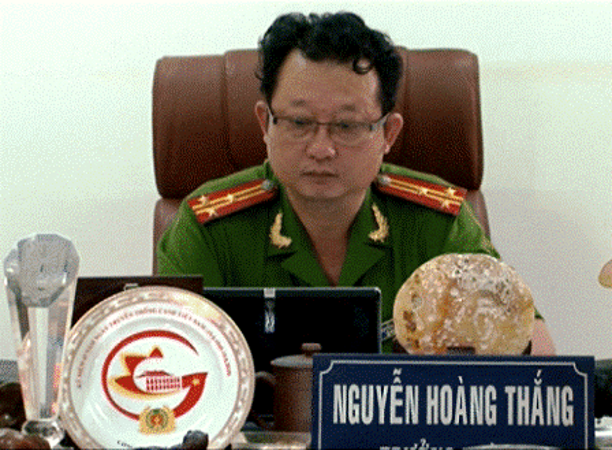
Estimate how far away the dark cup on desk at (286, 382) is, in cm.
246.4
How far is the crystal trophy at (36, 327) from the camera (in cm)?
239.9
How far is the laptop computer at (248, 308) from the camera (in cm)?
254.1
